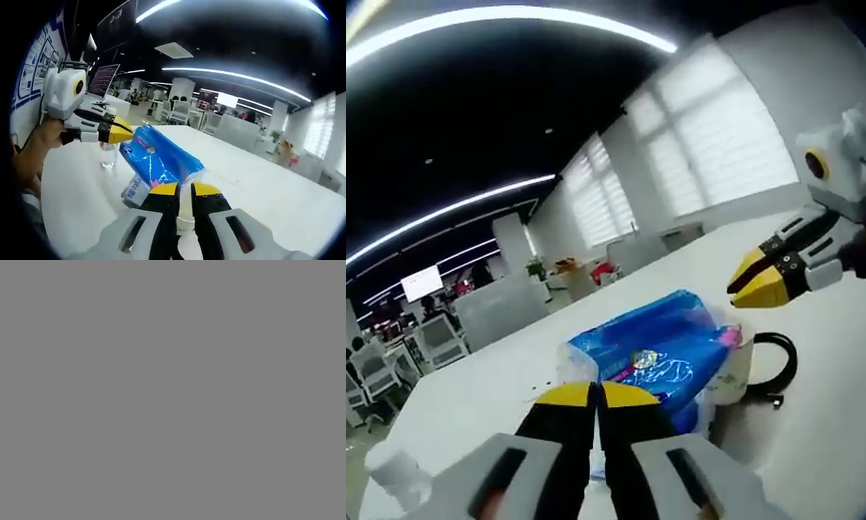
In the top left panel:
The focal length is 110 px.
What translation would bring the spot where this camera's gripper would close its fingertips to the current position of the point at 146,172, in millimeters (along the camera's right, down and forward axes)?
(-63, -1, 19)

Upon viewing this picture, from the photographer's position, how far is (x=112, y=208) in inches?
6.67

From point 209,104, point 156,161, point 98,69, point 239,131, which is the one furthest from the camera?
point 209,104

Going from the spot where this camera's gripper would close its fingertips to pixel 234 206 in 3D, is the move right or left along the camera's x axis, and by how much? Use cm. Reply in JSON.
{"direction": "right", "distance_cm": 14.2}

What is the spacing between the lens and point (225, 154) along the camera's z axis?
2.318 ft

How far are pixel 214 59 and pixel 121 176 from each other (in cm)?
361.1

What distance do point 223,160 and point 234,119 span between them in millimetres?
663

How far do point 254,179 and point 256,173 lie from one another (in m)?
0.097

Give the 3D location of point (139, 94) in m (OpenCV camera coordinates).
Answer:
(-1.924, -1.659, 4.616)

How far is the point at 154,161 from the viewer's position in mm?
160

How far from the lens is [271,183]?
0.439 metres

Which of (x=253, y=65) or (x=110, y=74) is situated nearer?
(x=110, y=74)

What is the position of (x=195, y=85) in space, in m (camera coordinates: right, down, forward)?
(0.499, -2.009, 4.639)

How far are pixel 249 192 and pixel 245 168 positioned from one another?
0.801ft

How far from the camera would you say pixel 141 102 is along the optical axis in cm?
465.1

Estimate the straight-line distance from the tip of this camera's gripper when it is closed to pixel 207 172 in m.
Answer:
0.346

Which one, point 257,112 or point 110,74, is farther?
point 257,112

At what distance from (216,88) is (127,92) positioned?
3.566 metres

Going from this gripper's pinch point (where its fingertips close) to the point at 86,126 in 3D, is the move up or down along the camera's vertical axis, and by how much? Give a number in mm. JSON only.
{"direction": "up", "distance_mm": 65}

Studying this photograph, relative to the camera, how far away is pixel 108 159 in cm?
27.4

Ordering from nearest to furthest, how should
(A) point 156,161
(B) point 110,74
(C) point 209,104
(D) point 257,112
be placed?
(A) point 156,161
(B) point 110,74
(C) point 209,104
(D) point 257,112

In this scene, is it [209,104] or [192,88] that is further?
[192,88]

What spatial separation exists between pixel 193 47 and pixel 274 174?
3.230m

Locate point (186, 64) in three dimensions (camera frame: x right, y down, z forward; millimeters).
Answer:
(90, -2485, 3658)

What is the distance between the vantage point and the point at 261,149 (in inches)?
92.57

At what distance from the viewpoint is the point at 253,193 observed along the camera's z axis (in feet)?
1.135

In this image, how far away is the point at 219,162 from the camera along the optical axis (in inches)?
22.71
